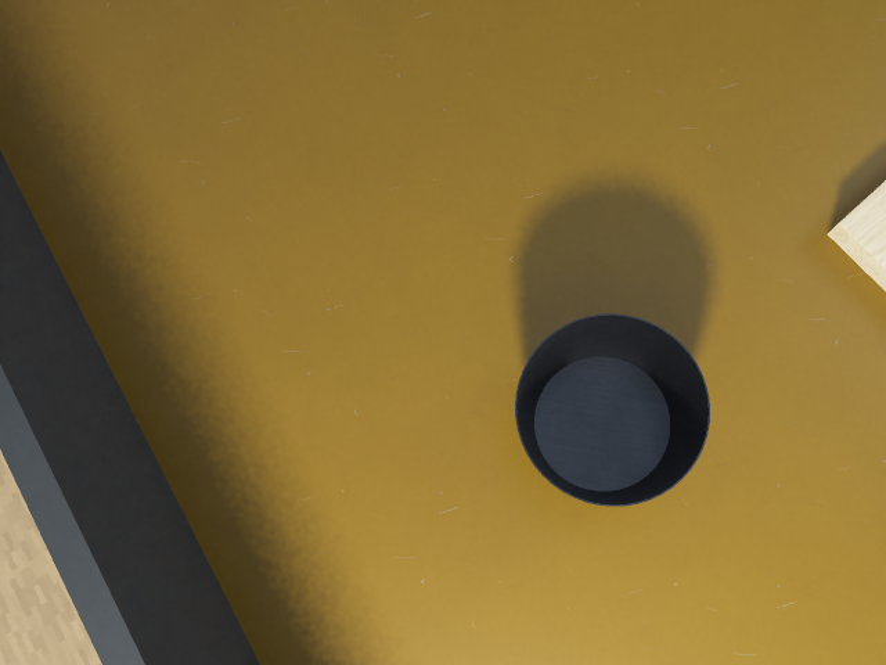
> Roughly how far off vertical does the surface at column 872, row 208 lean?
~90 deg.
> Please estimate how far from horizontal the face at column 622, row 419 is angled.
~0 deg.
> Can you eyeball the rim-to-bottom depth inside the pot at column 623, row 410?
~80 millimetres.
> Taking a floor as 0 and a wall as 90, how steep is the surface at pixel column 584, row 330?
~81 deg.
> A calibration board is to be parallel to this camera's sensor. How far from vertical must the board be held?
~78 deg.
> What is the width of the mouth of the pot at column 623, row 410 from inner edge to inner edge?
~128 millimetres.
